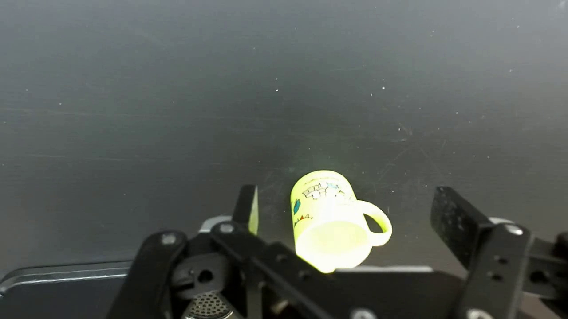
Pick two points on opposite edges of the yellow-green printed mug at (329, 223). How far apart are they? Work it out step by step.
Real span: about 12.1 cm
Endpoints: (292, 190), (366, 257)
Apparent span = sqrt((366 - 292)^2 + (257 - 190)^2) = 100 px
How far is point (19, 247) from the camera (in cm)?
45.7
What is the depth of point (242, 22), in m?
0.324
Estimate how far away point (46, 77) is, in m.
0.340
